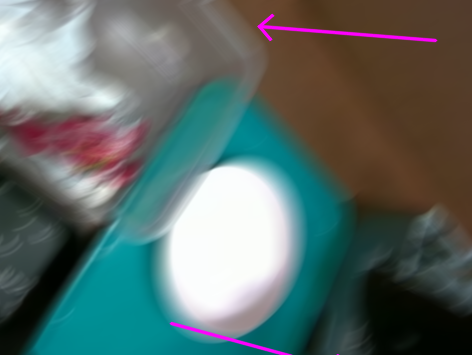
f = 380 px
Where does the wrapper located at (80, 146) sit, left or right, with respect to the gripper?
Left.

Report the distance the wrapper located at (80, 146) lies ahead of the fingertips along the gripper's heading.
Approximately 19.6 cm.

